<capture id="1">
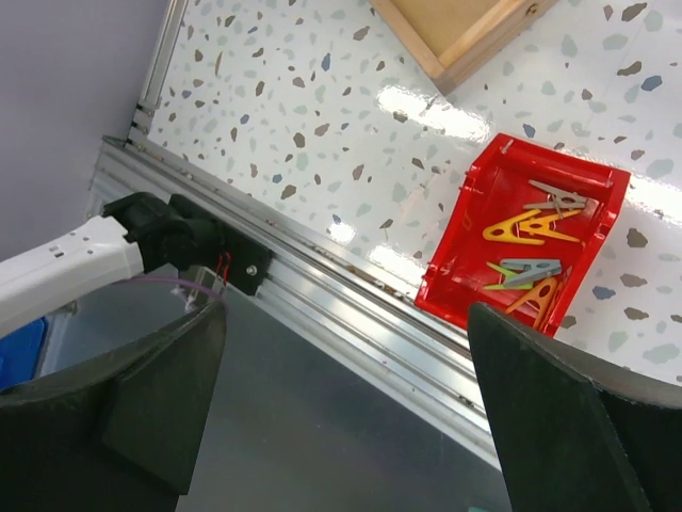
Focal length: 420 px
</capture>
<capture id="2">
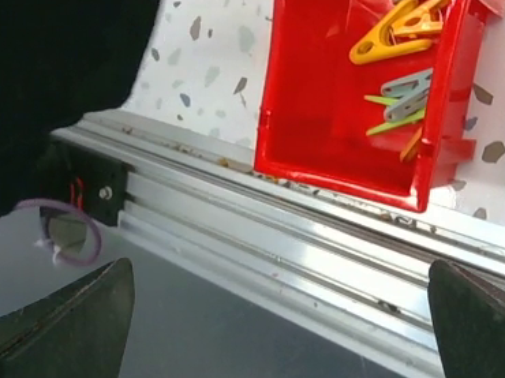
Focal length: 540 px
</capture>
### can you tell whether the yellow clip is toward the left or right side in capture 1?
right

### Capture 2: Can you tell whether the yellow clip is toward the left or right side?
right

